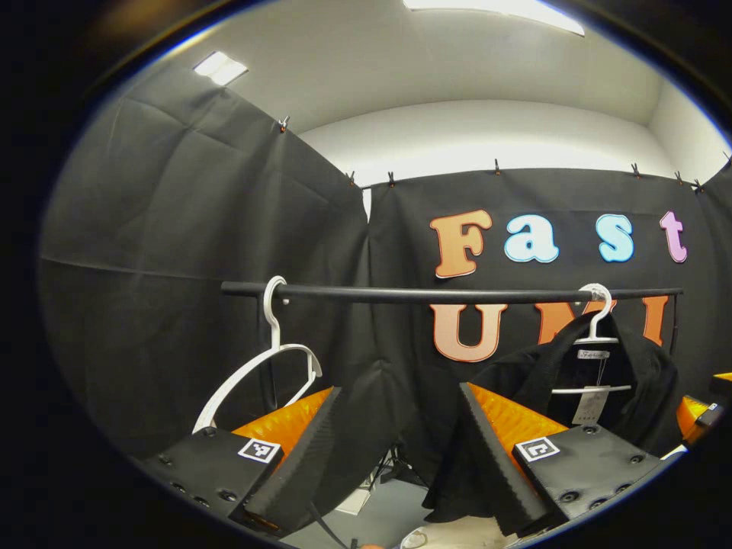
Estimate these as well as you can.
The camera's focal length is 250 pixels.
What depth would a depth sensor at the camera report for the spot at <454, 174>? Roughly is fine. Around 116 centimetres.
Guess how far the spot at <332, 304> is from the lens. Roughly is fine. Around 96 centimetres.
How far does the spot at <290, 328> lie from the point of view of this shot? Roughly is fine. Around 74 centimetres.
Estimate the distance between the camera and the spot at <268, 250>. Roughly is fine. Around 72 centimetres.
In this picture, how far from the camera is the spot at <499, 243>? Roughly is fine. Around 93 centimetres.
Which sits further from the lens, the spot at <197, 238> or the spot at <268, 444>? The spot at <197, 238>.
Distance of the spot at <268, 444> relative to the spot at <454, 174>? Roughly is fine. Around 139 centimetres.
